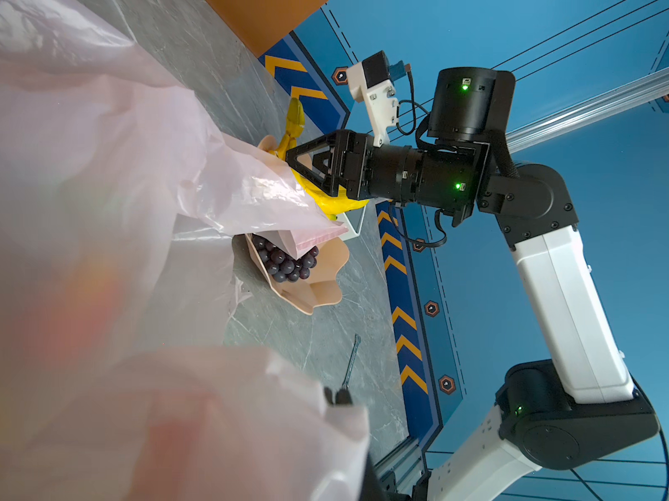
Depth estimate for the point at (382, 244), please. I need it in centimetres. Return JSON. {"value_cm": 98.0}
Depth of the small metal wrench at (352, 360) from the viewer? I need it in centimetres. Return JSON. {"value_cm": 57.2}
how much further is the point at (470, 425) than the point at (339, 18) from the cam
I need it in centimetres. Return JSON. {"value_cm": 19.4}
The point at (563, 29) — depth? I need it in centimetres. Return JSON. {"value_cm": 56.1}
